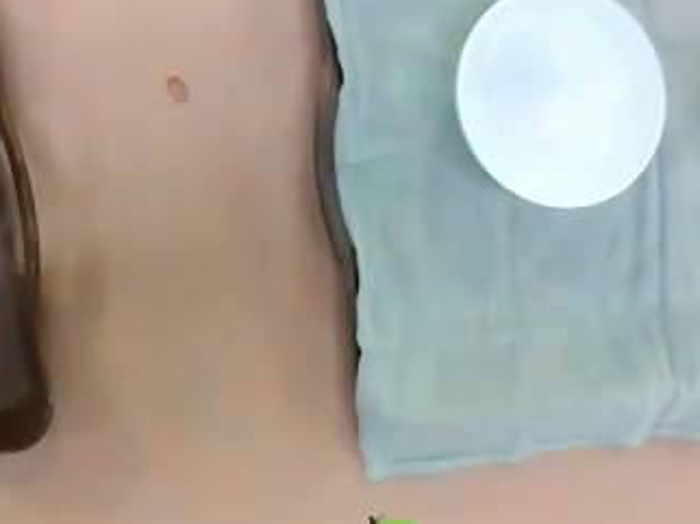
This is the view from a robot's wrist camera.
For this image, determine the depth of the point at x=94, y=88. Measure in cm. 41.8 centimeters
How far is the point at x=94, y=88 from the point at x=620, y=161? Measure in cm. 28.6 centimeters
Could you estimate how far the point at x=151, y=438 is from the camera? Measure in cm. 45.7 centimeters
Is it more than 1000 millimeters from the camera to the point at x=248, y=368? no
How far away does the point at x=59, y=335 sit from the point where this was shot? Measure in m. 0.440 meters
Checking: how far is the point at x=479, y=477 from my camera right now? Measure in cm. 48.4 centimeters
